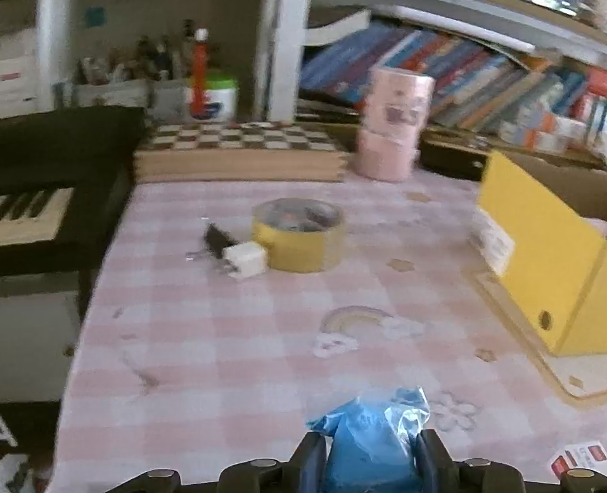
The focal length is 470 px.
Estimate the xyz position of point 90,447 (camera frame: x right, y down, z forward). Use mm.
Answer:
(-137, 116, 255)

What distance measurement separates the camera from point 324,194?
0.614m

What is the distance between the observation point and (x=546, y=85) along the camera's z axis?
0.860 meters

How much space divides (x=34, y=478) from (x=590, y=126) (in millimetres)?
1401

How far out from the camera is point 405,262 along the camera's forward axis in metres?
0.476

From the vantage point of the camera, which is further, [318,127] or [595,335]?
[318,127]

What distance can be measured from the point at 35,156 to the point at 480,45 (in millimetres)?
775

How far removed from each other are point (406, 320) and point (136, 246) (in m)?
0.277

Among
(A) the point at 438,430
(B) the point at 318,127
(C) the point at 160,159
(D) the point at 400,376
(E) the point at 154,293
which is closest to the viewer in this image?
(A) the point at 438,430

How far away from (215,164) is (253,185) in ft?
0.191

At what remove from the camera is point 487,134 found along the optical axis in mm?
896

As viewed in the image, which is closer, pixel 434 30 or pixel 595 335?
pixel 595 335

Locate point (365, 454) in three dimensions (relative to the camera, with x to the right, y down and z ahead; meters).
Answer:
(0.017, 0.058, 0.122)

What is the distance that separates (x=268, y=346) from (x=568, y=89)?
89.4cm

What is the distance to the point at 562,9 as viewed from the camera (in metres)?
0.718

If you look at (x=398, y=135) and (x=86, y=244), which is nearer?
(x=86, y=244)

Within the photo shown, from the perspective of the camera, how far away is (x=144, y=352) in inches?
13.09

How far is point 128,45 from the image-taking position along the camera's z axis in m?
0.878

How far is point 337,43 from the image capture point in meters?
0.780

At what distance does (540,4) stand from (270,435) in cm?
85.4

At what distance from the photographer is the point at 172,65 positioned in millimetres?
816

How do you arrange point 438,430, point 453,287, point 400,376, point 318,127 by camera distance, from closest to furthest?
point 438,430 → point 400,376 → point 453,287 → point 318,127

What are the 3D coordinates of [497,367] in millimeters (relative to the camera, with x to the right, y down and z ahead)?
(153, 94, 343)
